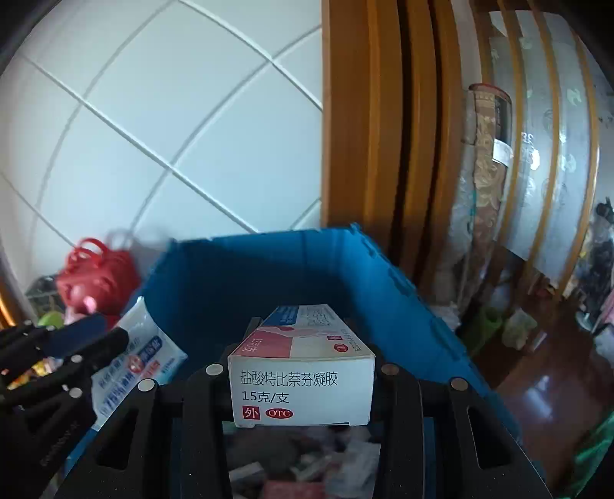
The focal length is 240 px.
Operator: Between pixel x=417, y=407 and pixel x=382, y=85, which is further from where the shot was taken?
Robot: Pixel x=382, y=85
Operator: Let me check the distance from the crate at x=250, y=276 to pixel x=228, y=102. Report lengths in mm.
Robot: About 467 millimetres
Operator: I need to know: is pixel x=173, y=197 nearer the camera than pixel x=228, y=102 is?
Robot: Nope
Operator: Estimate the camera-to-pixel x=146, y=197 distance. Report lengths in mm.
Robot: About 553 millimetres
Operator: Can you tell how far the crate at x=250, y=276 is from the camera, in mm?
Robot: About 516 millimetres
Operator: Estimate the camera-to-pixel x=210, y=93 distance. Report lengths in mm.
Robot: About 474 millimetres
